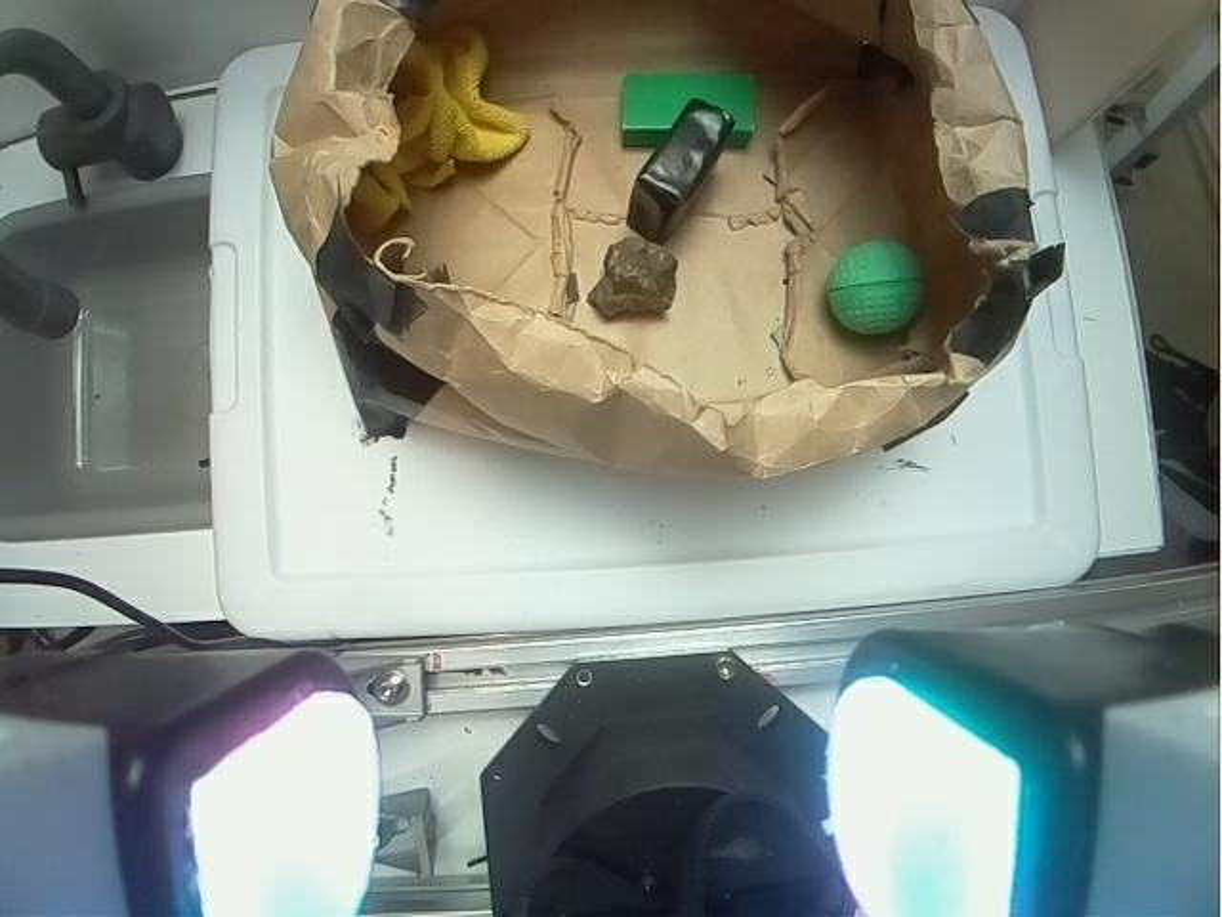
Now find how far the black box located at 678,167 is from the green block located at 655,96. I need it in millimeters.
53
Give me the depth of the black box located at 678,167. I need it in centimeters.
26.3
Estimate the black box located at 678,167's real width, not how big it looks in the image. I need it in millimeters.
23
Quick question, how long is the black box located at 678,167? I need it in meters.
0.061
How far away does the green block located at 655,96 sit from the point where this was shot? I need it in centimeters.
28.8
